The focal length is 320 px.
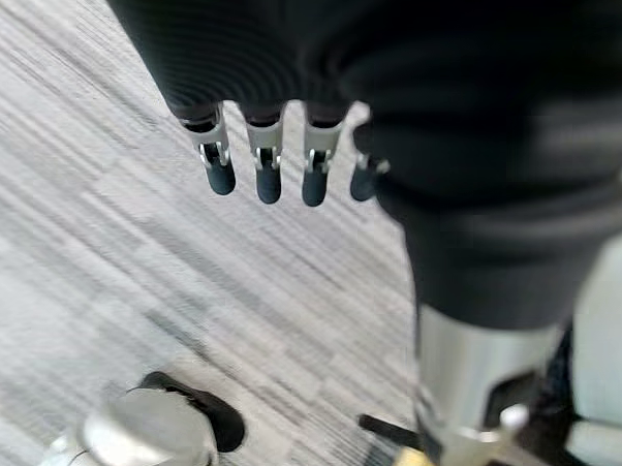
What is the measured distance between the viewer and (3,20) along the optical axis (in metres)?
0.567

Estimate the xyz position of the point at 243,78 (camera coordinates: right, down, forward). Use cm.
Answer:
(-1.5, -3.5, 7.6)

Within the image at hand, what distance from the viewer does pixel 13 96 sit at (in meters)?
0.537

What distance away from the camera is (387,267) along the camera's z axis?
0.683 metres

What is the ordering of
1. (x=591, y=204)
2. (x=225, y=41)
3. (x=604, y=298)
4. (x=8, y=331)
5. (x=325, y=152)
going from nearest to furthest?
(x=591, y=204)
(x=225, y=41)
(x=325, y=152)
(x=8, y=331)
(x=604, y=298)

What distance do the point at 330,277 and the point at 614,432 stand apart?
50.6 cm

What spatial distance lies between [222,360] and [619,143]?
0.564m

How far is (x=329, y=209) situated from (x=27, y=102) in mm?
539

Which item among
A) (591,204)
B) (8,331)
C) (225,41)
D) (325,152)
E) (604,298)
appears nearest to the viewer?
(591,204)

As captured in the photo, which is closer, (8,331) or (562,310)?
(562,310)

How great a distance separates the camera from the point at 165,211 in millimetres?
562

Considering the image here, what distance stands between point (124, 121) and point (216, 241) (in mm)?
263

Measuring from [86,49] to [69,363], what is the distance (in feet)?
1.754

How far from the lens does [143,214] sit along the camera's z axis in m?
0.549

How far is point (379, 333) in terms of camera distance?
2.074 ft

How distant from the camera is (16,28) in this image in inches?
22.45

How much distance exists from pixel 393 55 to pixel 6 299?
24.17 inches

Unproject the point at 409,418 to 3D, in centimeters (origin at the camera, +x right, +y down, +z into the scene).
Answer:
(18.9, 35.7, 60.3)

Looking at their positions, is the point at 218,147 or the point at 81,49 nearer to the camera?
the point at 218,147

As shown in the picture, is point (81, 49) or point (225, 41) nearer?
point (225, 41)

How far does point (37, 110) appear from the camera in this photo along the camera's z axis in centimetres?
54.3

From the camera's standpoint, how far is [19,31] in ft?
1.871

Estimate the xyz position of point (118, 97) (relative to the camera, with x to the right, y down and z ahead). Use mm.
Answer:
(-340, -238, 593)
